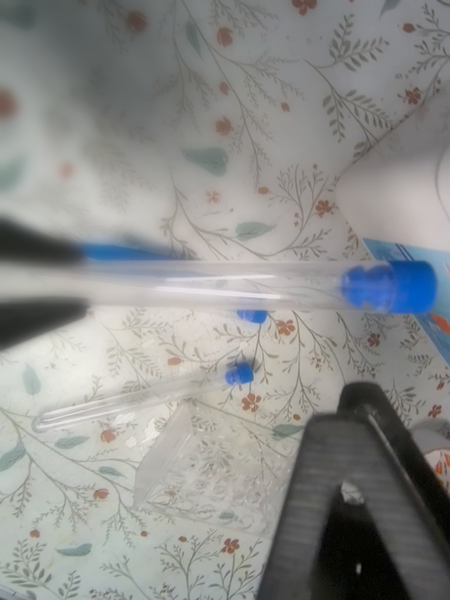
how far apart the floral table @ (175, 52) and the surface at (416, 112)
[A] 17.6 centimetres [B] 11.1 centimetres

A

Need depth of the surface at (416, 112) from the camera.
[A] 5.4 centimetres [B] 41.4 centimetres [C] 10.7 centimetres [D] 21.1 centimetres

D

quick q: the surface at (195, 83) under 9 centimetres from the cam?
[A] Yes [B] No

B

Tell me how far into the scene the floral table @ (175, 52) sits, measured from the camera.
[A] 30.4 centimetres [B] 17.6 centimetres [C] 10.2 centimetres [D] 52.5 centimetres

B

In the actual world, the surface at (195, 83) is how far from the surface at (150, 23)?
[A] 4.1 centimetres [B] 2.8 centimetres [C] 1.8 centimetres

A

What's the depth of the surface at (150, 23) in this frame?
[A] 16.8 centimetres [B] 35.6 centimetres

A

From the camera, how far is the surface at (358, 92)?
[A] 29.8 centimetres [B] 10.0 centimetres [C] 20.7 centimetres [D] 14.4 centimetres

C

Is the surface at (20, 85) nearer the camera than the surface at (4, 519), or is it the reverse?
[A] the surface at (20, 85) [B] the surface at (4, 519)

A

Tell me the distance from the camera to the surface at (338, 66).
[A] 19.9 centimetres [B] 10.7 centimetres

A

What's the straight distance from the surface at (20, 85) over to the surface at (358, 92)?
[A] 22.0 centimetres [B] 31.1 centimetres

A

